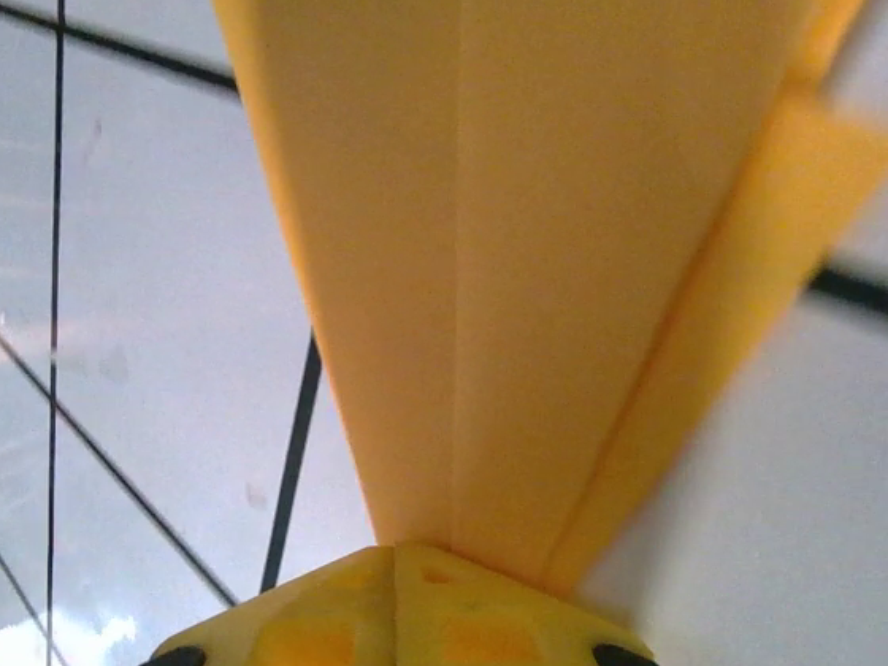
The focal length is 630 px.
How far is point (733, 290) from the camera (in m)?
0.060
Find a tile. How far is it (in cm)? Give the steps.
Location: (184, 330)
Edge pixels: (177, 526), (191, 84)
Size in pixels = sqrt((191 - 177)**2 + (526 - 84)**2) = 442 px
Physical size ~ 9.5 cm
Depth = focal length * physical size / size in pixels = 630 * 9.5 / 442 = 13.5 cm
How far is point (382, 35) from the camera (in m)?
0.081
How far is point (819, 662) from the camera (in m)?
0.060
